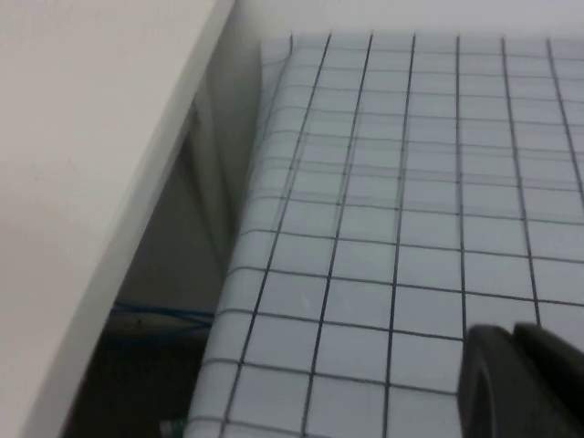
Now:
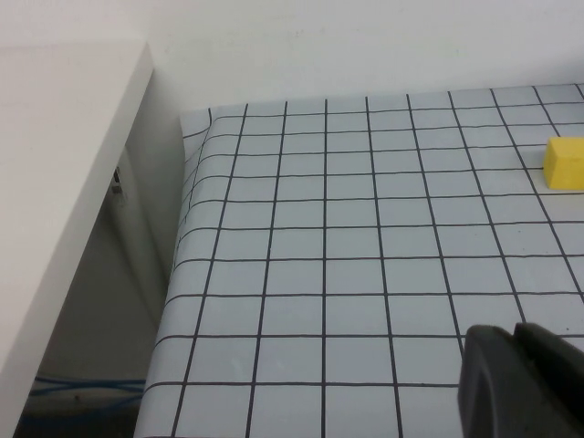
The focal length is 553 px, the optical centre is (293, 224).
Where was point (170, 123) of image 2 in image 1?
[248, 49]
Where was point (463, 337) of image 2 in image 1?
[539, 302]
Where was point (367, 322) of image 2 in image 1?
[440, 276]
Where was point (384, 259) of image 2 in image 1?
[463, 216]
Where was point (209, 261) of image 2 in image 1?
[283, 199]
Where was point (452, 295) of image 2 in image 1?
[532, 258]
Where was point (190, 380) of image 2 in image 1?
[260, 310]
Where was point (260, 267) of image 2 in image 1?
[334, 211]
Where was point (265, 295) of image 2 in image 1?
[338, 238]
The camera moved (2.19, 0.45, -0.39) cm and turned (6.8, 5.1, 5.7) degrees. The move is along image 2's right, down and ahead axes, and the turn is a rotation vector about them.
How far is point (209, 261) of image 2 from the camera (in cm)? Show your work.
Match in image 1: (283, 199)
Lens distortion: small
Corrected for the turn = (283, 199) rotated by (-6.8, -5.1, -5.7) degrees = (234, 268)
Shift in x = 234 - 209 = 25 px
Pixels from centre = 234 - 293 = -59 px
Depth = (focal length * move right - pixels from centre * move ahead) / shift = (553 * 2.19 - (-59) * (-0.39)) / 25 = (1211.07 - 23.01) / 25 = 1188.06 / 25 = 47.5 cm
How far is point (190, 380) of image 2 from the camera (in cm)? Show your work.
Match in image 1: (260, 310)
Lens distortion: small
Corrected for the turn = (260, 310) rotated by (-6.8, -5.1, -5.7) degrees = (221, 385)
Shift in x = 221 - 190 = 31 px
Pixels from centre = 221 - 293 = -72 px
Depth = (focal length * move right - pixels from centre * move ahead) / shift = (553 * 2.19 - (-72) * (-0.39)) / 31 = (1211.07 - 28.08) / 31 = 1182.99 / 31 = 38.2 cm
